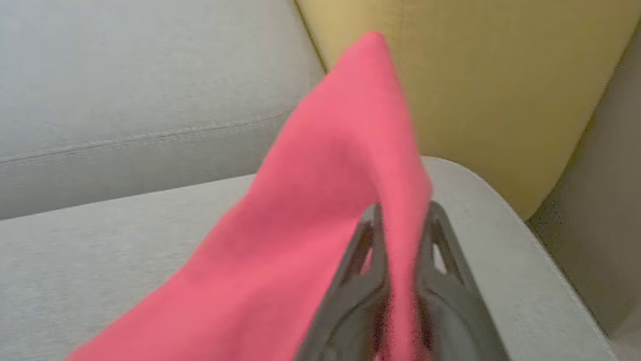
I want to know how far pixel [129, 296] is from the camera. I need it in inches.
11.9 inches, roughly.
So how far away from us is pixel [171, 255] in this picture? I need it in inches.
Somewhere near 13.0 inches.
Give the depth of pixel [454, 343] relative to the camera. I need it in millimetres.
66 millimetres, roughly.
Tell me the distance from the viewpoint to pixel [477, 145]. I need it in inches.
About 19.7 inches from the camera.
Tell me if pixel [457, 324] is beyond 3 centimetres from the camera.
yes
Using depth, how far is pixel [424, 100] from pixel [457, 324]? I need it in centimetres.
The distance is about 40.5 centimetres.
